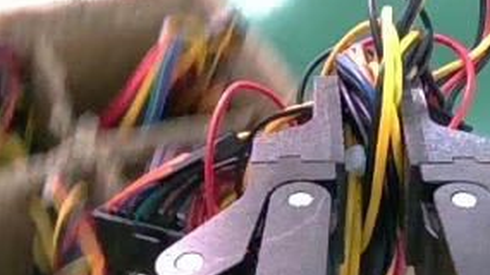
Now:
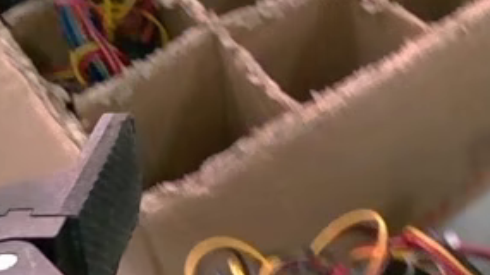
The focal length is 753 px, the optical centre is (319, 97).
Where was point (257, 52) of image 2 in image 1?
out of view
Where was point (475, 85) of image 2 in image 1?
out of view
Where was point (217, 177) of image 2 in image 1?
out of view
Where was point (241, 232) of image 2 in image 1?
out of view
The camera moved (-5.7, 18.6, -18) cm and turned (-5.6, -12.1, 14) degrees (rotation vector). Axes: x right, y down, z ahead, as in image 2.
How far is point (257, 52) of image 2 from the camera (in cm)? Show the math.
In image 1: out of view, so can't triangulate
Depth ≈ 44.2 cm
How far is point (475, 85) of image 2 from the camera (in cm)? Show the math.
In image 1: out of view, so can't triangulate
Depth ≈ 43.7 cm
